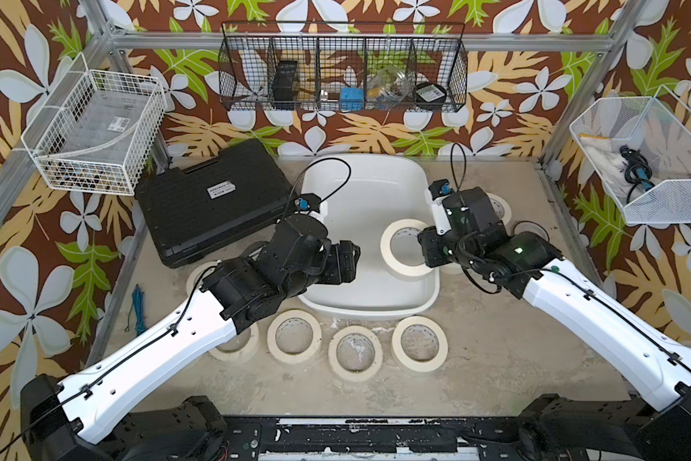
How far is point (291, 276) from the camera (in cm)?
52.8
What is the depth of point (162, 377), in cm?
44.8
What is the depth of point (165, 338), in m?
0.45
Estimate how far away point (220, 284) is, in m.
0.50
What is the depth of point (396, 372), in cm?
84.1
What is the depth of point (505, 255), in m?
0.54
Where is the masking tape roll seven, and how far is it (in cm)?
(308, 354), 83.1 cm
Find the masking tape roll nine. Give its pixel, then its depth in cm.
(356, 377), 80.4 cm
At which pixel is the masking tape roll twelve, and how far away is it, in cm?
(420, 344), 88.0 cm
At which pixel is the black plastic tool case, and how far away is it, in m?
(205, 206), 1.031 m
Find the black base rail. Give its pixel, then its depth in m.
(523, 439), 0.667 m
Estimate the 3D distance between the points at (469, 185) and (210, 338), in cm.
92.0
